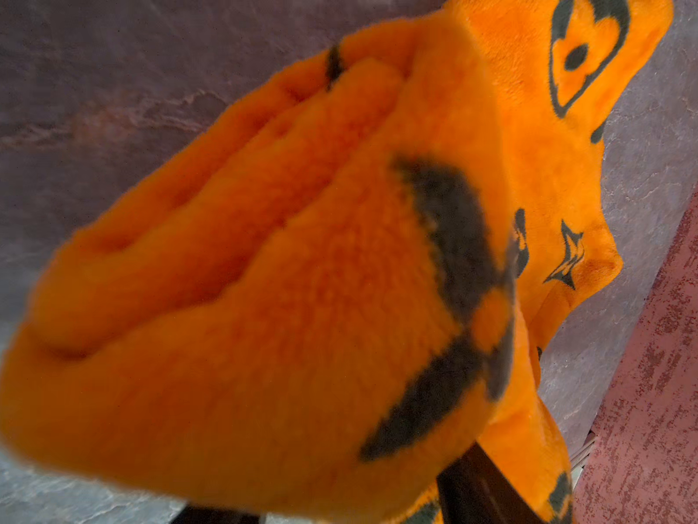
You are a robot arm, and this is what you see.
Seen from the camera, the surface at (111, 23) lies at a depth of 3.2 inches.
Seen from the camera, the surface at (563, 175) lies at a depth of 7.3 inches.
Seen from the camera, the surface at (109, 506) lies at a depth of 4.7 inches.
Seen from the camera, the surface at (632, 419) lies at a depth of 21.6 inches.
